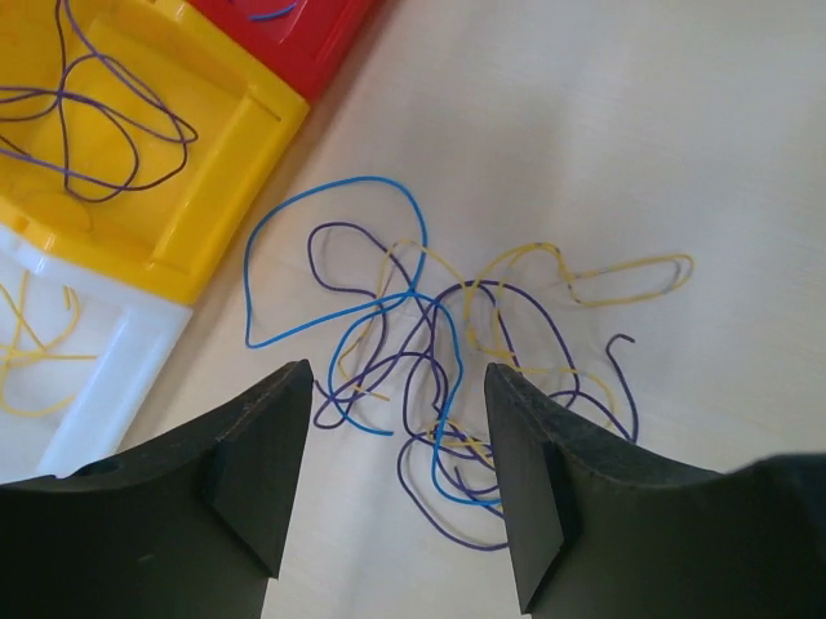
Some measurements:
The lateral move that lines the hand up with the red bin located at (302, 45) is 0.048 m left.
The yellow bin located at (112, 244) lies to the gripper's left.
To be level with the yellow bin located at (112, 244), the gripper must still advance 0.100 m.
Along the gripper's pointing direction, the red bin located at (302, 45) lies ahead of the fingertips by 0.171 m.
